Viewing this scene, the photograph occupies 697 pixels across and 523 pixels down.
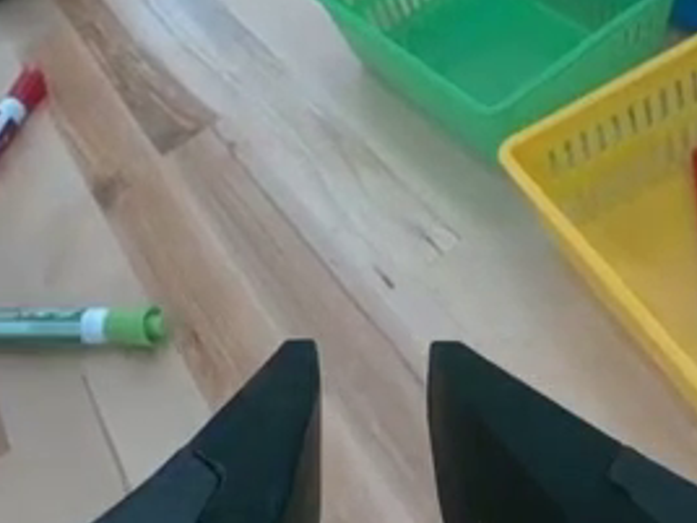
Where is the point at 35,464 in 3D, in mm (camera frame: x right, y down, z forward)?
(-139, 89, 367)

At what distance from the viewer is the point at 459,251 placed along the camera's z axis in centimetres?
37.0

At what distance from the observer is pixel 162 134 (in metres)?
0.474

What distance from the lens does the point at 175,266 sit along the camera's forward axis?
412mm

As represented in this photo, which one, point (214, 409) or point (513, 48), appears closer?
point (214, 409)

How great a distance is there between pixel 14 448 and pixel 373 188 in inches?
8.03

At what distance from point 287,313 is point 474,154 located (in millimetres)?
115

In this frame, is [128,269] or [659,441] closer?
[659,441]

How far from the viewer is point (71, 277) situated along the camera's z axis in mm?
428

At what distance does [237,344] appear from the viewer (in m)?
0.373

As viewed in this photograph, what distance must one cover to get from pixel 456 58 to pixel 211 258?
163mm

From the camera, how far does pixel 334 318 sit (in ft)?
1.203

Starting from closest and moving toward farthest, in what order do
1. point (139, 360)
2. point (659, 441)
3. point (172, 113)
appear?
point (659, 441) < point (139, 360) < point (172, 113)

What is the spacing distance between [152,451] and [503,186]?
0.629 feet

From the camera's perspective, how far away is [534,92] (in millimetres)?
332

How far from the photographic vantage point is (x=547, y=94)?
13.32 inches

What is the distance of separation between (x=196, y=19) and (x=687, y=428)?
380 mm

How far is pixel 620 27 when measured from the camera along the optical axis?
34.0 centimetres

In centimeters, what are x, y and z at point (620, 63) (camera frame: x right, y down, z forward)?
(11.2, -8.2, 35.5)

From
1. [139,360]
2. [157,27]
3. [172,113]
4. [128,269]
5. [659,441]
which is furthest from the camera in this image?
[157,27]

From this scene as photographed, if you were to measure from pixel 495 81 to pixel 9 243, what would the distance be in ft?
0.902

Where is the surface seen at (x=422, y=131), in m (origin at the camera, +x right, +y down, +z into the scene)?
(0.036, -0.064, 0.417)

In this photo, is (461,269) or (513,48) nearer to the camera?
(461,269)
